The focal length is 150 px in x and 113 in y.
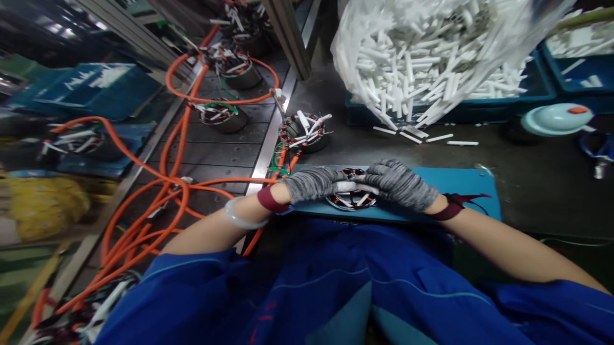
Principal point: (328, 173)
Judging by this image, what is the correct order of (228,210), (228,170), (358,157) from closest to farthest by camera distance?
(228,210) < (358,157) < (228,170)

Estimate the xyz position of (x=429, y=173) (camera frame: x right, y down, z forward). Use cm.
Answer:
(23.4, 0.1, 34.8)

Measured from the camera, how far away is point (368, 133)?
408mm

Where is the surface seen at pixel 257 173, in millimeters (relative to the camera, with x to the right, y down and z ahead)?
(-200, -1, 422)

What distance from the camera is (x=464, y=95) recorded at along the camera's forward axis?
27.0cm

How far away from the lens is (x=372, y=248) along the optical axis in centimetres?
30.0

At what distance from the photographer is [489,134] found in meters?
0.370

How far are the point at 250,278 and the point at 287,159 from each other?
0.335 m

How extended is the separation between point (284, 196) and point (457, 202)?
10.07 inches

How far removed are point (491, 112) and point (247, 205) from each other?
0.567 m

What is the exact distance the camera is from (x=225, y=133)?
1.660 feet

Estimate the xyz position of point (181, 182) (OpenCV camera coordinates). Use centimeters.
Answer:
(-41.0, 3.4, 42.0)

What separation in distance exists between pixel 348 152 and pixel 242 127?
37.5 centimetres

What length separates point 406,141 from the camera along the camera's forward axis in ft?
1.262

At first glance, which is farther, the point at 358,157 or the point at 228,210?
the point at 358,157

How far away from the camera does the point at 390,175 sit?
0.231 meters

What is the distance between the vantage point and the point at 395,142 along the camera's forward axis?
0.388m

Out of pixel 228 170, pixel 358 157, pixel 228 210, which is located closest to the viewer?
pixel 228 210

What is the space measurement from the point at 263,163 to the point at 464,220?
456mm

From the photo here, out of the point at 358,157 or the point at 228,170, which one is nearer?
the point at 358,157

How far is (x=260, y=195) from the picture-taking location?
20.5 cm

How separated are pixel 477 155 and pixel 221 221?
552 millimetres
